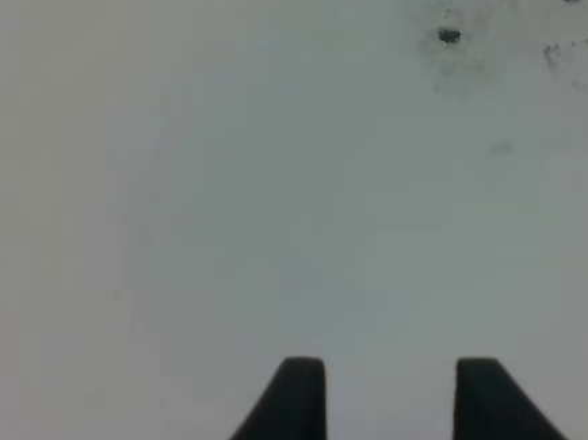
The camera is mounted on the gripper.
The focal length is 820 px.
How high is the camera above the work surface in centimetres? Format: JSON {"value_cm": 29.7}
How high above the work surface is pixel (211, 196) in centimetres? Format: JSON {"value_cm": 0.0}
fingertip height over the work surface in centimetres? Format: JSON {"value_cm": 17.8}
